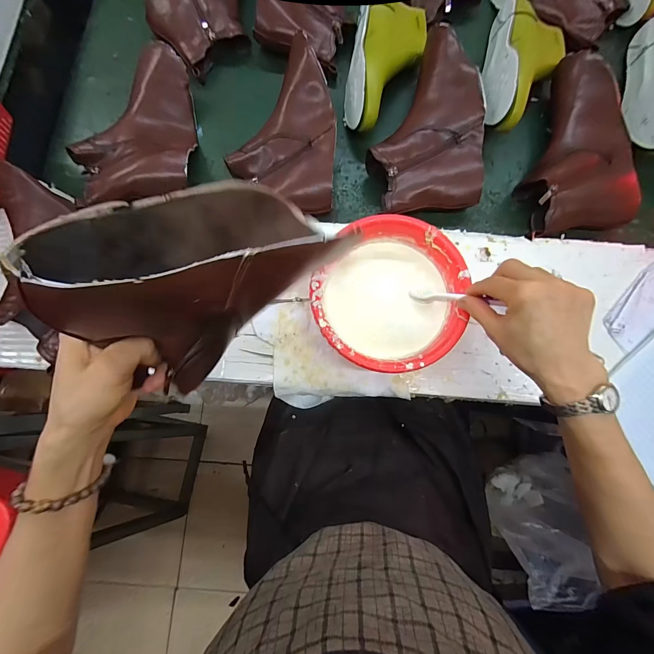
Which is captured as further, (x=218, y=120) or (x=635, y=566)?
(x=218, y=120)

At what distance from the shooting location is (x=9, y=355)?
1.524ft

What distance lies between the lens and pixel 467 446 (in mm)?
497

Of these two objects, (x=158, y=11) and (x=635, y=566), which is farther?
(x=158, y=11)

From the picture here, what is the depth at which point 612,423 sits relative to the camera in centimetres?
27.2

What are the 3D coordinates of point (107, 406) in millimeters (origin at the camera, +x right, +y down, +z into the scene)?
(-172, 62, 245)

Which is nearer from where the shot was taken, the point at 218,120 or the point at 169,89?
the point at 169,89

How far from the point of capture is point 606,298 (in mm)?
448

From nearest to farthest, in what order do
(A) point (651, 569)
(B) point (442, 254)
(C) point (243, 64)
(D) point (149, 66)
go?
(A) point (651, 569)
(B) point (442, 254)
(D) point (149, 66)
(C) point (243, 64)

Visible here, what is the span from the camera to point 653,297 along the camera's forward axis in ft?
1.453

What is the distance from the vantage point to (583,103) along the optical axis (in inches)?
19.27

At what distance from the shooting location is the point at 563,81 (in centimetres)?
50.4

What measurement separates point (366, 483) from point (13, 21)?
98.4cm

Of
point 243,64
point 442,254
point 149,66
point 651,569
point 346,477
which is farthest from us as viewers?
point 243,64

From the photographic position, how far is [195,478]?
110.9 centimetres

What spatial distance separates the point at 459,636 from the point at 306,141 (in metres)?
0.560

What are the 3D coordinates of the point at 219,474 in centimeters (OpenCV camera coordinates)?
(-38.3, 52.8, 111.7)

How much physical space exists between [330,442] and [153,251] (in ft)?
1.188

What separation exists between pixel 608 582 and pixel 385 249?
416 millimetres

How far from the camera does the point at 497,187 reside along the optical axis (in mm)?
516

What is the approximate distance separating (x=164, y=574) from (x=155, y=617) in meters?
0.123

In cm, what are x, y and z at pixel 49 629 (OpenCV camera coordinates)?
(-23.4, 25.5, 26.4)

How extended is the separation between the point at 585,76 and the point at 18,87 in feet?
4.154
